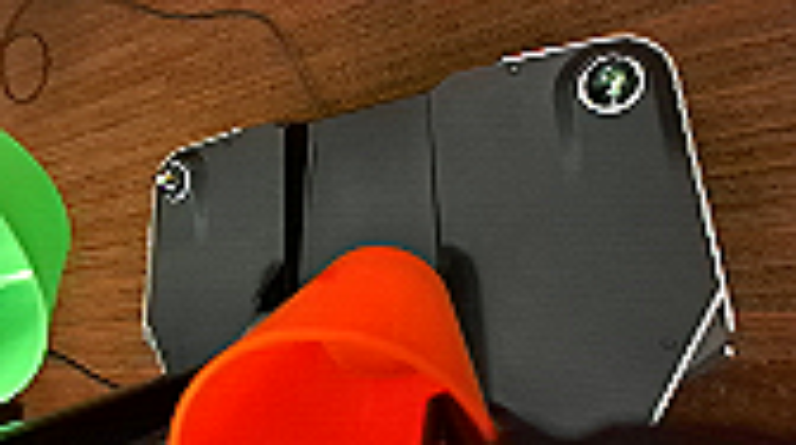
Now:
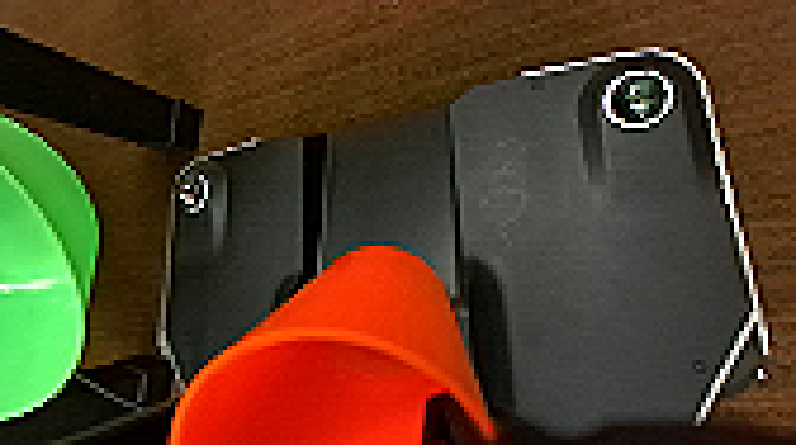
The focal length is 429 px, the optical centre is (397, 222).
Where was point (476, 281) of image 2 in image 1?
[454, 266]
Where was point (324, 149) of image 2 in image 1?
[305, 138]
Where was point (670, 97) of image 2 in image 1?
[642, 82]
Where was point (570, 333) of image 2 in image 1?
[545, 315]
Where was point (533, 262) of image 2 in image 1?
[509, 247]
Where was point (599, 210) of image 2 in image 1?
[573, 195]
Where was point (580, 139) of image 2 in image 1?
[555, 125]
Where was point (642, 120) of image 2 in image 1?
[614, 106]
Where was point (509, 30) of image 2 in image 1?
[488, 18]
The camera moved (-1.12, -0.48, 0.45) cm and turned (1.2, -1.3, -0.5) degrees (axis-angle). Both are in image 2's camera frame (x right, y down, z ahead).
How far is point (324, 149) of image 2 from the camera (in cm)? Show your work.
Match in image 1: (305, 138)
Lens distortion: small
With the camera's turn undone = (305, 138) rotated by (-1.2, 1.3, 0.5) degrees = (316, 147)
Shift in x = 316 - 324 = -8 px, too small to triangulate
Estimated depth ~ 58.9 cm
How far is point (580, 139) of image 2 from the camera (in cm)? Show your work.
Match in image 1: (555, 125)
Lens distortion: small
With the camera's turn undone = (555, 125) rotated by (-1.2, 1.3, 0.5) degrees = (566, 135)
Shift in x = 566 - 580 = -14 px
Pixels from centre = 566 - 397 = 169 px
Depth = (focal length * move right - pixels from centre * move ahead) / shift = (429 * (-1.12) - 169 * 0.45) / (-14) = (-480.48 - 76.05) / (-14) = -556.53 / (-14) = 39.8 cm
